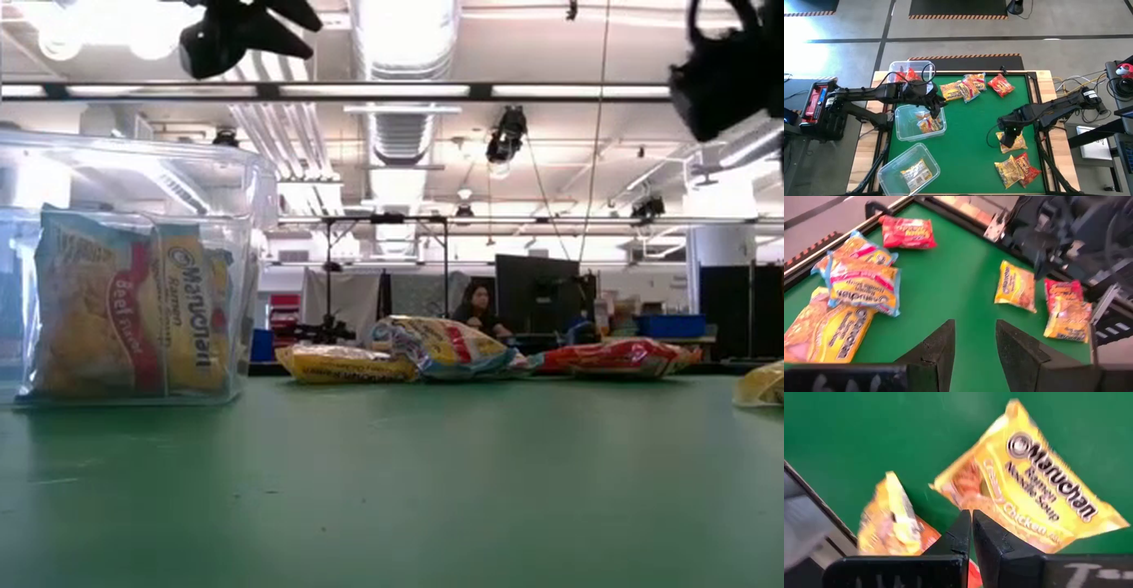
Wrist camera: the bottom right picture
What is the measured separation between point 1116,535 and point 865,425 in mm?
315

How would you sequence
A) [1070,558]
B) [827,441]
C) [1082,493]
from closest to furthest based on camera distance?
[1070,558]
[1082,493]
[827,441]

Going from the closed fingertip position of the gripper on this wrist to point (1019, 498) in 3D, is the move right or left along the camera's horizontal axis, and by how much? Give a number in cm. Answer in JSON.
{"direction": "right", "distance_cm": 4.8}

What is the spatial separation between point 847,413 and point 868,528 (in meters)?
0.145

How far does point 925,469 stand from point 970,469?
68mm

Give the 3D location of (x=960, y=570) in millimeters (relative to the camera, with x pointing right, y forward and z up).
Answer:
(1, 36, -16)

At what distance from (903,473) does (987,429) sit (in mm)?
119

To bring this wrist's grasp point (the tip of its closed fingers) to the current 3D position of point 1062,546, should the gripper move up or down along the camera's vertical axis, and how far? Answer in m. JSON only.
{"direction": "down", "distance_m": 0.036}

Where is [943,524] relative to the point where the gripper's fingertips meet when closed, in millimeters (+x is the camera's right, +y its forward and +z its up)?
(-30, 135, -29)

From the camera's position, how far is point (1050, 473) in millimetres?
154

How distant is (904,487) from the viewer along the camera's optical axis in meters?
0.238

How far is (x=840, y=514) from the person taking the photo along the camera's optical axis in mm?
297

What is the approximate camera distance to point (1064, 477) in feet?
0.498

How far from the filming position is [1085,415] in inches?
6.08

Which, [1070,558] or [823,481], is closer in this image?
[1070,558]

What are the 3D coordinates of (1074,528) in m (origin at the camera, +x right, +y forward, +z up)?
(0.107, 0.160, -0.036)

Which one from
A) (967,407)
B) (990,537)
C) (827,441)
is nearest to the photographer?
(990,537)

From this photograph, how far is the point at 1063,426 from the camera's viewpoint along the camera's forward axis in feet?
0.531

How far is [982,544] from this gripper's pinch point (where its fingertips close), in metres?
0.031

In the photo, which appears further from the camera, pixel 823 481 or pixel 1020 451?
pixel 823 481

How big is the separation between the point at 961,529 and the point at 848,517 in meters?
0.285

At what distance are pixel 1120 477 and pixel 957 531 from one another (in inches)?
7.13

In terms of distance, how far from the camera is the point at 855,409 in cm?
21.2

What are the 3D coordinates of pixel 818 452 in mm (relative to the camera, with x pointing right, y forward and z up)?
(-202, 255, 53)

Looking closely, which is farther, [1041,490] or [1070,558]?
[1041,490]

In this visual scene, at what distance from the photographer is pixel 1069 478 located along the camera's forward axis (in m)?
0.151

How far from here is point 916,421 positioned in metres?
0.198
